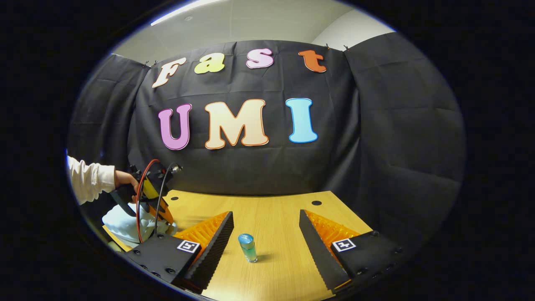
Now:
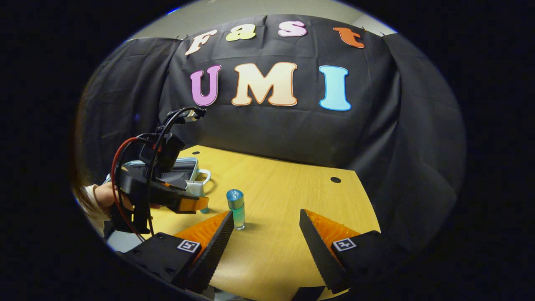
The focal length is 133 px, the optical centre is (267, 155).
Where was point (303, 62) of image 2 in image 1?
[271, 97]
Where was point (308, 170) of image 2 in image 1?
[290, 201]
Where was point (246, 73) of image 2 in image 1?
[217, 113]
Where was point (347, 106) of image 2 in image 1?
[314, 136]
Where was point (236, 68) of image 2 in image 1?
[207, 108]
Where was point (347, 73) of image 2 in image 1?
[311, 103]
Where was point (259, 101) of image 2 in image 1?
[232, 143]
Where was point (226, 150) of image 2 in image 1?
[205, 193]
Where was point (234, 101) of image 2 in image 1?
[207, 145]
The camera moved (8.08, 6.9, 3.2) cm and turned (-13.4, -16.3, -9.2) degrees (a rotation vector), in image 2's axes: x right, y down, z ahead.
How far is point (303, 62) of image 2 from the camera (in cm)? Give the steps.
In image 1: (271, 97)
Lens distortion: too large to triangulate
Depth by eye ≈ 55.2 cm
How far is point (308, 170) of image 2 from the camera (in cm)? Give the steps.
In image 1: (290, 201)
Lens distortion: too large to triangulate
Depth by eye ≈ 64.6 cm
